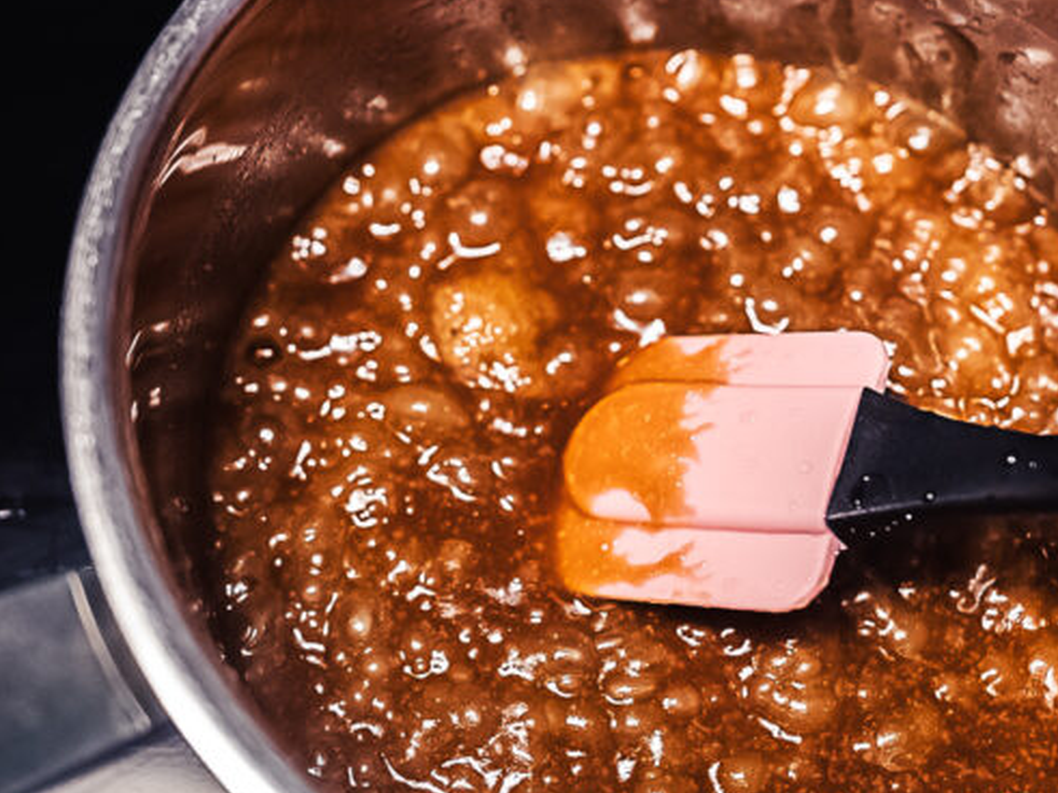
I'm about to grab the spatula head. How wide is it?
4.3 cm

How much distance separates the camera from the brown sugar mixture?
26.1 cm

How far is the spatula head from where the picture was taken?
26.1 cm

